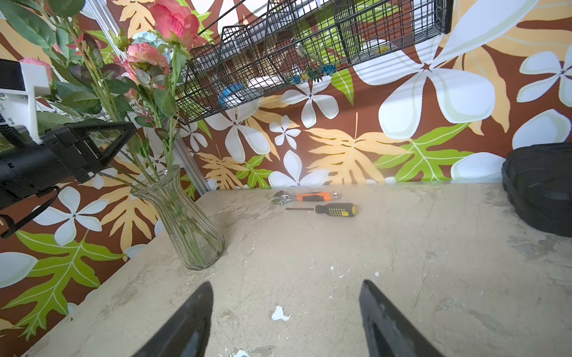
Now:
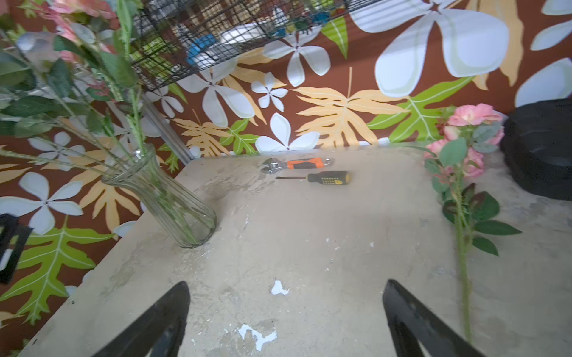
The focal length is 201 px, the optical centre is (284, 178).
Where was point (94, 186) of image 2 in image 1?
[118, 206]
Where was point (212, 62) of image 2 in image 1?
[238, 102]
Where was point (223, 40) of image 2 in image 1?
[250, 84]
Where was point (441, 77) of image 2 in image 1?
[439, 123]
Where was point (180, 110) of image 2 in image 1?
[205, 145]
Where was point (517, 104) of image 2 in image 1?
[513, 148]
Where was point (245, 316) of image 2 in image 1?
[242, 342]
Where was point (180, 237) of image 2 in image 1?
[188, 258]
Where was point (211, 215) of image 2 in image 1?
[221, 239]
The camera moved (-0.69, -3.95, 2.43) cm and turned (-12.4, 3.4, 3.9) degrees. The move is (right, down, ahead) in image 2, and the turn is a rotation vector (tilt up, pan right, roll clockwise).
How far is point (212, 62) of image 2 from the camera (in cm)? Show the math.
Match in image 1: (238, 102)
Lens distortion: small, but non-square pixels can throw off triangulation
Depth ≈ 34.9 cm
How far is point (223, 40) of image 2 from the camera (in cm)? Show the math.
Match in image 1: (250, 84)
Lens distortion: small, but non-square pixels can throw off triangulation
Depth ≈ 30.2 cm
